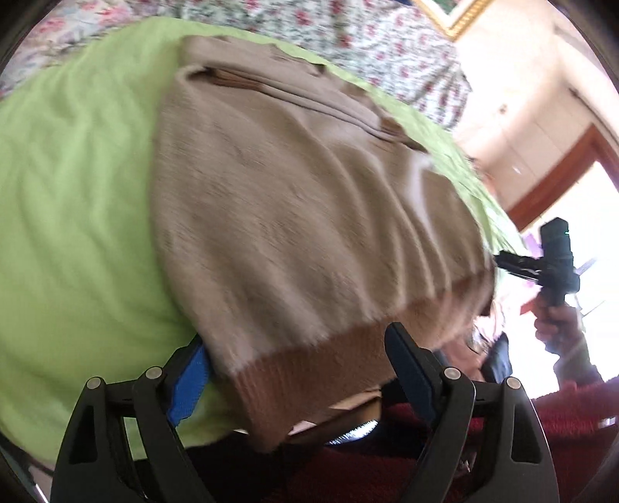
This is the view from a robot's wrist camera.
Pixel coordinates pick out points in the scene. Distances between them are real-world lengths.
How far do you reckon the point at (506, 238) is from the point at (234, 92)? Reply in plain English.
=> Going straight from the point at (506, 238) to the point at (234, 92) covers 61.9 cm.
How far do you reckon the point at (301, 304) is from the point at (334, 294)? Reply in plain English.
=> Going straight from the point at (301, 304) to the point at (334, 294) covers 2.3 cm.
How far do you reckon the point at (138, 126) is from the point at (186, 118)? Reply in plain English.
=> Going straight from the point at (138, 126) to the point at (186, 118) covers 4.5 cm.
